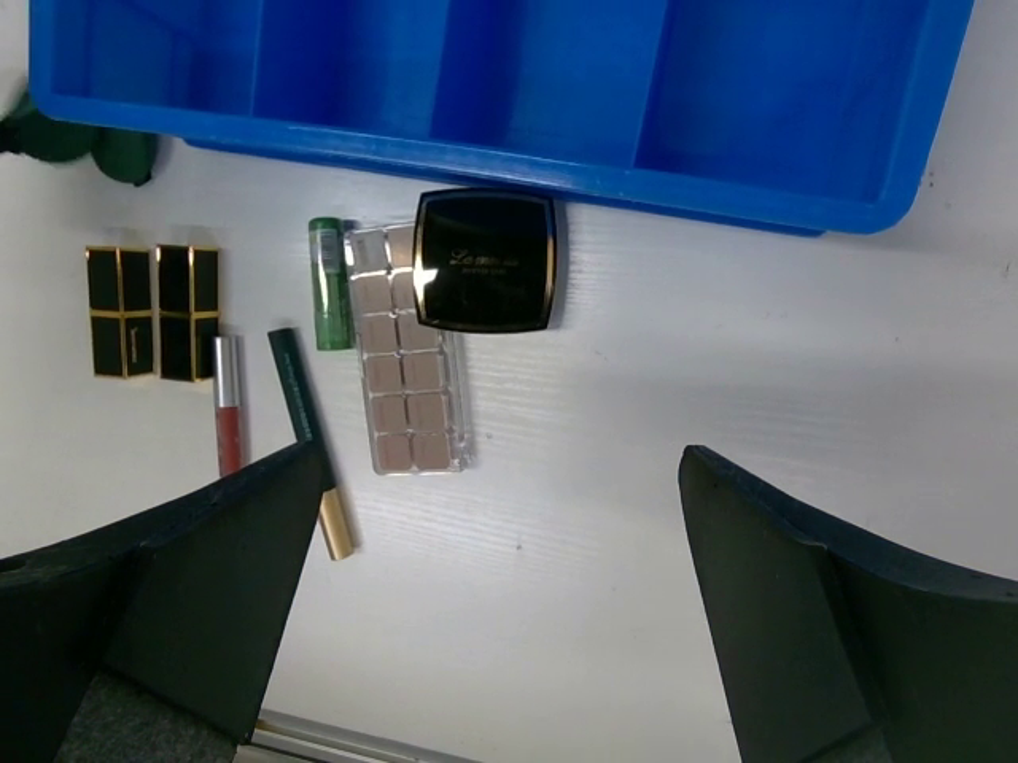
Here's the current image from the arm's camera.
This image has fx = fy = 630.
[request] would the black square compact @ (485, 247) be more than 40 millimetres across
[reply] yes
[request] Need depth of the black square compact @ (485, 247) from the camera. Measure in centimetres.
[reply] Roughly 28.7 centimetres from the viewpoint.
